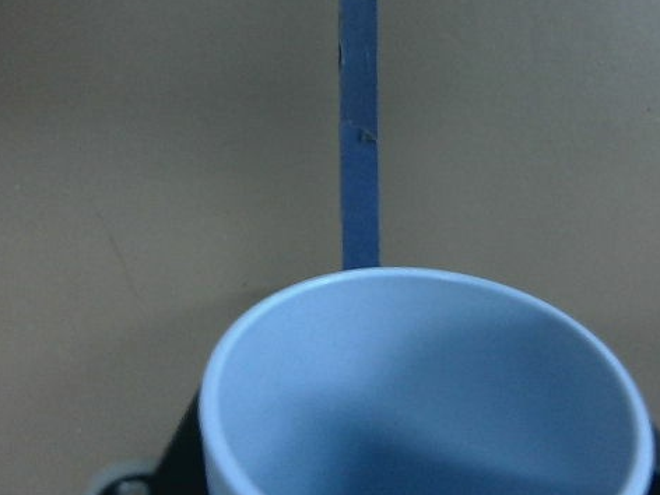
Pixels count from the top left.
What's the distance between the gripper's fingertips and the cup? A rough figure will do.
0.03 metres
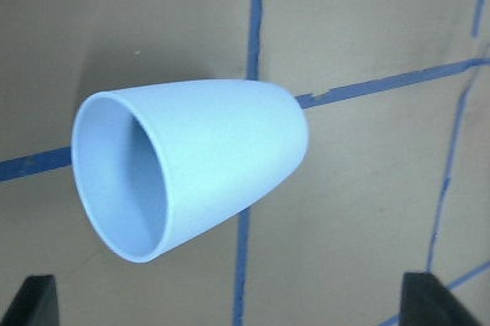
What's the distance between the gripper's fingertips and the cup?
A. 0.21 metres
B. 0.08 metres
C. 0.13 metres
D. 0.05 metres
B
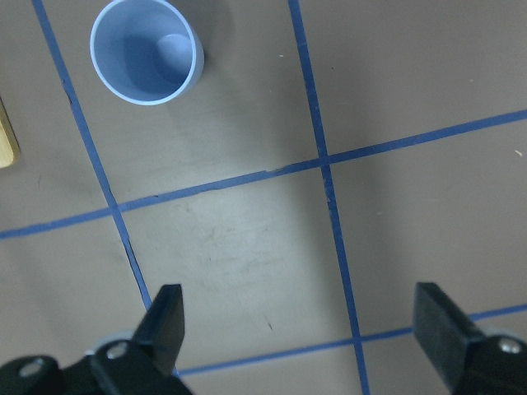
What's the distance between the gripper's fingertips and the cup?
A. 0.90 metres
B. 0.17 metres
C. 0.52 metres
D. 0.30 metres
D
